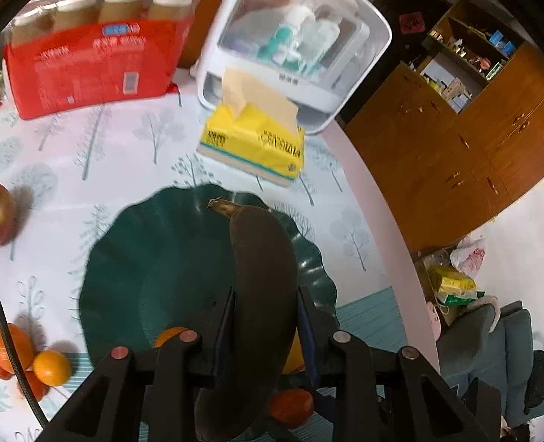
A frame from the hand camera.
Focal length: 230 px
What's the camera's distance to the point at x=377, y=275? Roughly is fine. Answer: 0.32 meters.
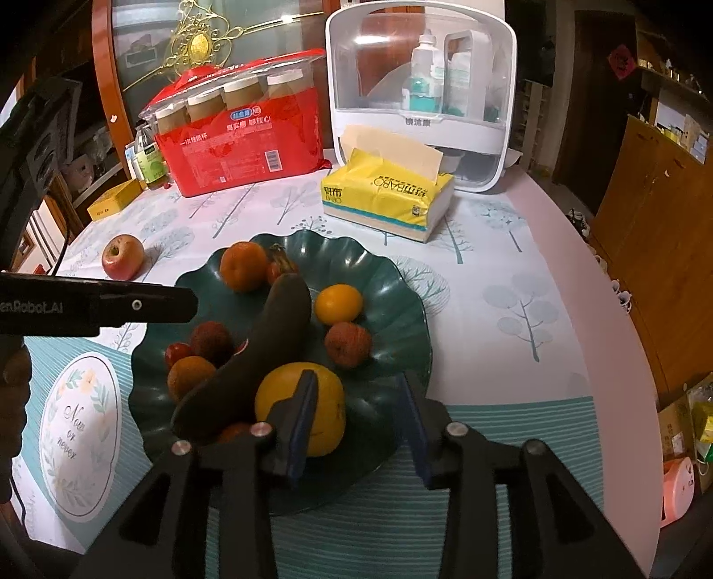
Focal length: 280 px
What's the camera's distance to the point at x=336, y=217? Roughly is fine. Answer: 0.32 meters.
